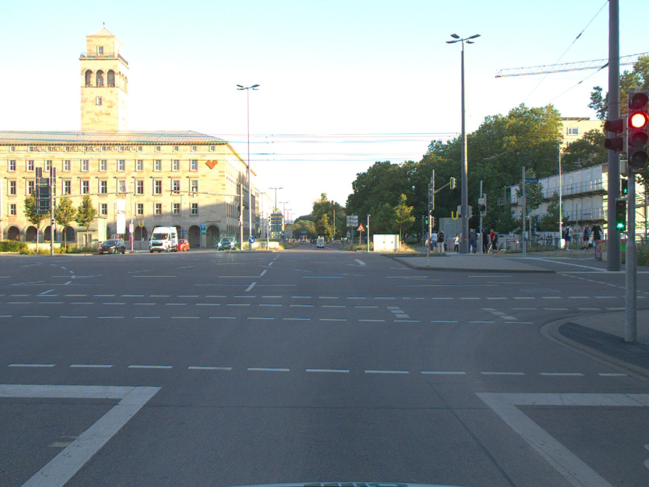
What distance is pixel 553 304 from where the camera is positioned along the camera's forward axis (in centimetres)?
1499

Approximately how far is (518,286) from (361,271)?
7749mm

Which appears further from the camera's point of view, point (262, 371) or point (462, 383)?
point (262, 371)

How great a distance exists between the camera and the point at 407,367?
315 inches

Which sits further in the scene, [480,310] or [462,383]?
[480,310]

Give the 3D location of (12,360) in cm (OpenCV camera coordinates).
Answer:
(-382, 137, 802)

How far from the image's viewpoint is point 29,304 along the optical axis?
1437 centimetres

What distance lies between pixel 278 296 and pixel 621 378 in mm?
9853

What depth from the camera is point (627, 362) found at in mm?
8344

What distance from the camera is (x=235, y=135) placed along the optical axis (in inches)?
1393

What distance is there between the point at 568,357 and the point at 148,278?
16.0 metres

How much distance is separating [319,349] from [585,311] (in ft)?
24.9

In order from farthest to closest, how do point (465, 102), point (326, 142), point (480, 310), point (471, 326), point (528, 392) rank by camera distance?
point (465, 102) → point (326, 142) → point (480, 310) → point (471, 326) → point (528, 392)

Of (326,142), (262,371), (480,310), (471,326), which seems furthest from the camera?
(326,142)

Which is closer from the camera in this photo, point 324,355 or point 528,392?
point 528,392

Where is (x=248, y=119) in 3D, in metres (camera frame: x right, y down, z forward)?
(-6.90, -10.65, 59.05)

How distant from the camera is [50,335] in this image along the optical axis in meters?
10.00

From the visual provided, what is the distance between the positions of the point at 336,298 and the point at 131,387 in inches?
381

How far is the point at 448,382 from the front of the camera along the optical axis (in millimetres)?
7171

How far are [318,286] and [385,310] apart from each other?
5438 millimetres

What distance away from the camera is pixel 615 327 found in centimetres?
1149

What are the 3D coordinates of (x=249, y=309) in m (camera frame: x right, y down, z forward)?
(-1.57, 1.30, 13.66)

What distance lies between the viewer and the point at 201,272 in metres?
25.4
